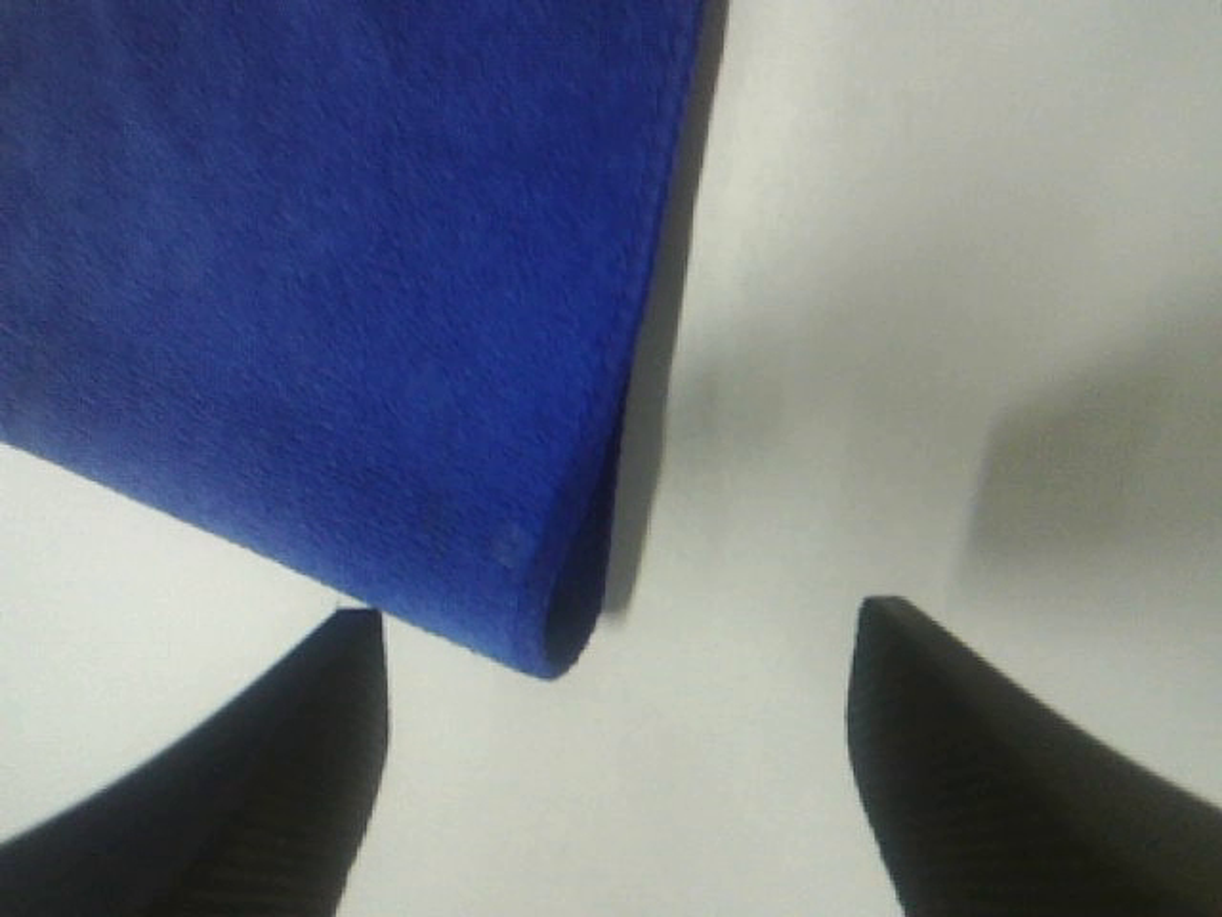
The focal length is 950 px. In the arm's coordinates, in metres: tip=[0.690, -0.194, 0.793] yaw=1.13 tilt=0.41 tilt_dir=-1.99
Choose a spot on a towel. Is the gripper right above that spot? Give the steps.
Towel: at (346, 287)
Going straight down, the gripper lands at: (721, 514)
Offset right in the image ≈ -0.073 m
Offset up in the image ≈ 0.032 m
Image right, in the arm's axes = (cos(yaw), sin(yaw)) = (cos(1.13), sin(1.13)) = (0.427, 0.904)
Image up, in the arm's axes = (-sin(yaw), cos(yaw)) = (-0.904, 0.427)
Move = offset right × image right + offset up × image up = -0.073 × (0.427, 0.904) + 0.032 × (-0.904, 0.427) = (-0.060, -0.052) m
Goal = tip + move = (0.690, -0.194) + (-0.060, -0.052) = (0.630, -0.246) m
Length of the move = √((-0.060)² + (-0.052)²) = 0.079 m
Lined up (within 0.02 m)? 0.079 ≥ 0.02, so no
